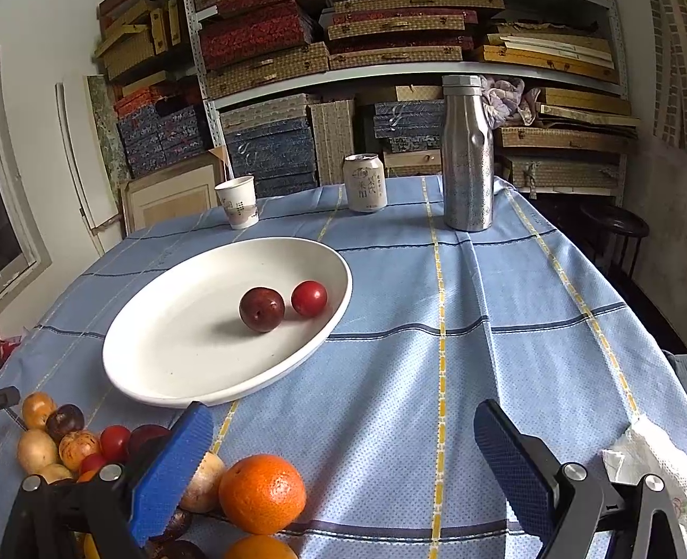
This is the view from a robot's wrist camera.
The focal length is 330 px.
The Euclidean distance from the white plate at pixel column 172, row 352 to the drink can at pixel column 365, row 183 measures 36.3 cm.
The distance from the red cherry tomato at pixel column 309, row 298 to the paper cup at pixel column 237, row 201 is 33.6 cm.
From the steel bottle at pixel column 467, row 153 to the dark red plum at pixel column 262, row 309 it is 30.9 cm.
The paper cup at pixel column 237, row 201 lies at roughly 53.8 cm from the camera.
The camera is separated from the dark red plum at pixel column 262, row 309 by 26.6 cm.
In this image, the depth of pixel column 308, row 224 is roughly 52.0 cm.
